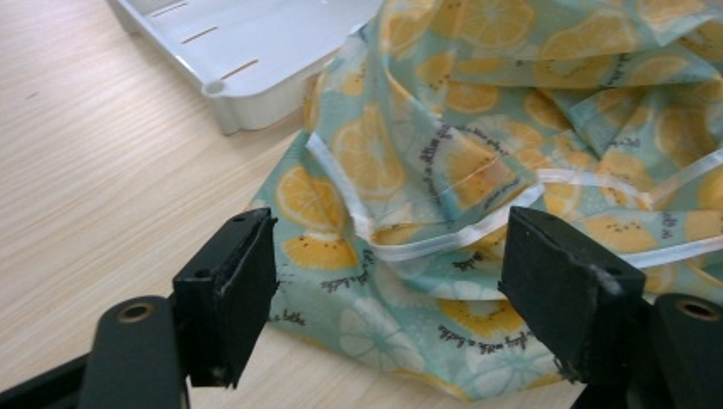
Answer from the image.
The estimated depth of the spot at pixel (635, 183) from the camera is 21 cm.
Of the spot at pixel (367, 370) and the spot at pixel (138, 111), the more distant from the viewpoint is the spot at pixel (138, 111).
The z-distance from the camera to the spot at pixel (440, 218) is 15 cm.
